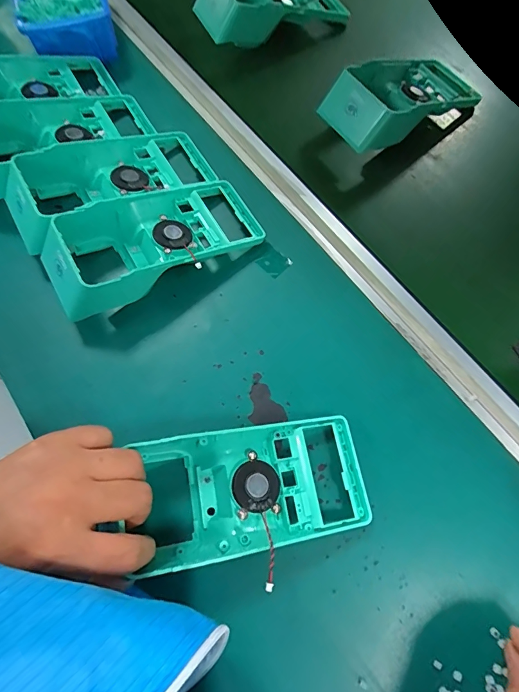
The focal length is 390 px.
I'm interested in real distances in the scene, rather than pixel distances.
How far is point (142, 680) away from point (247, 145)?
1.495ft

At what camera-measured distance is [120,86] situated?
44.1 cm

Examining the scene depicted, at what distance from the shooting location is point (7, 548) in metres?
0.202

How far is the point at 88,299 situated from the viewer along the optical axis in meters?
0.312

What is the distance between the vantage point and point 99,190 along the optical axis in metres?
0.392

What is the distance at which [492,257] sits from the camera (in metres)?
0.406

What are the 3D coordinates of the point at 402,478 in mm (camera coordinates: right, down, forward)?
(112, 104, 308)

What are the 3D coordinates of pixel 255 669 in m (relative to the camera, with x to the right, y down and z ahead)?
(-0.002, 0.214, 0.260)

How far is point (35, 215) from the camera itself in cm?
32.6

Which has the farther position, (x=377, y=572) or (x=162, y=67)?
(x=162, y=67)

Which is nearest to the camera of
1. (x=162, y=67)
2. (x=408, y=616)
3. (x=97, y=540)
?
(x=97, y=540)

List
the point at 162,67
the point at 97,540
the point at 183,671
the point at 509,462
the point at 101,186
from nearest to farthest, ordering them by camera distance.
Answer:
the point at 183,671
the point at 97,540
the point at 509,462
the point at 101,186
the point at 162,67

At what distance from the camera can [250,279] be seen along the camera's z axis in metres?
0.368

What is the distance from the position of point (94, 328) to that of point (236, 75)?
0.339m

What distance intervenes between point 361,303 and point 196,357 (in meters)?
0.158

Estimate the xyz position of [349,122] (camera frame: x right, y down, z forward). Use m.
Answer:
(0.092, -0.229, 0.403)

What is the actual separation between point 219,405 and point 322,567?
14.1cm

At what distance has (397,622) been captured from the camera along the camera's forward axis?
27.1cm

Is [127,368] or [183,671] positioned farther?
[127,368]

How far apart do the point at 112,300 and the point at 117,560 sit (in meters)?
0.194

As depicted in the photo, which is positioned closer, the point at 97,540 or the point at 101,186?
the point at 97,540

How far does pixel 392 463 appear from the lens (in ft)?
1.020

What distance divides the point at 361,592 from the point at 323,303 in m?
0.228
